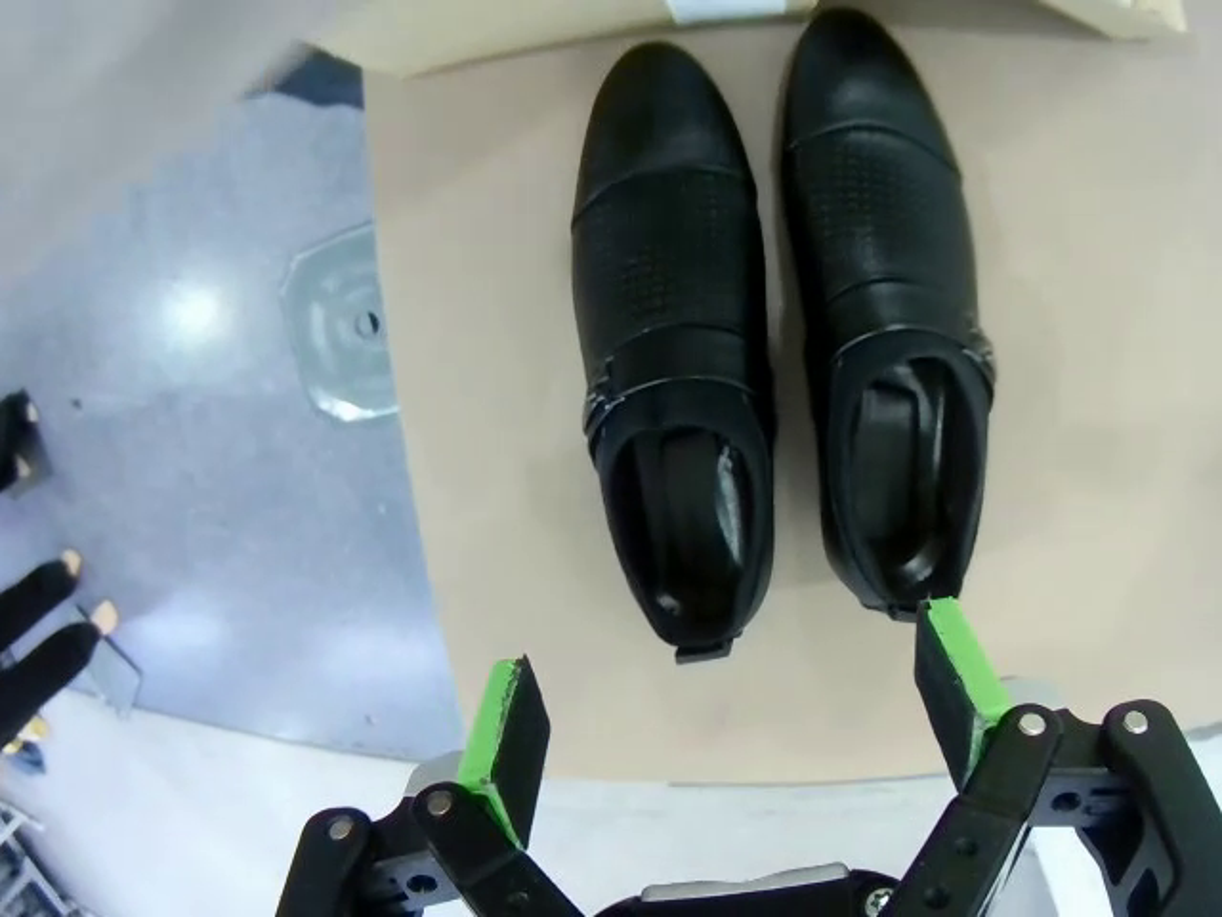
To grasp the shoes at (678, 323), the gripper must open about 7.8 cm.
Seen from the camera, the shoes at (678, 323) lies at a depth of 26.2 cm.
